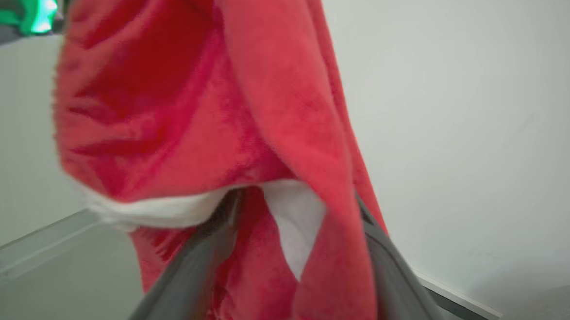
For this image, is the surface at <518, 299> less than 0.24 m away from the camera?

No.

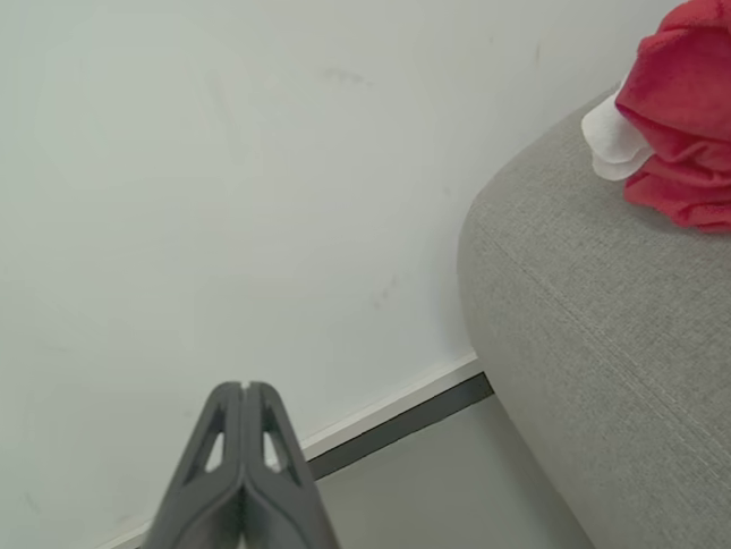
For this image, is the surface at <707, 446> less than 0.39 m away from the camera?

Yes.

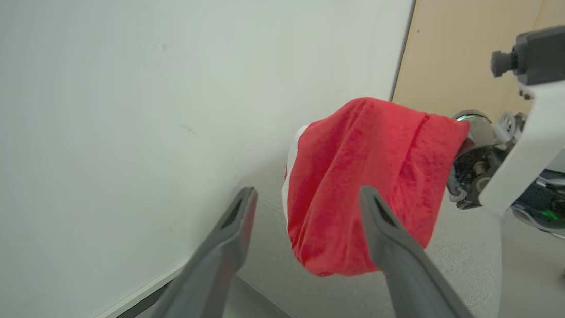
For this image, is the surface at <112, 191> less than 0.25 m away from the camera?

No.

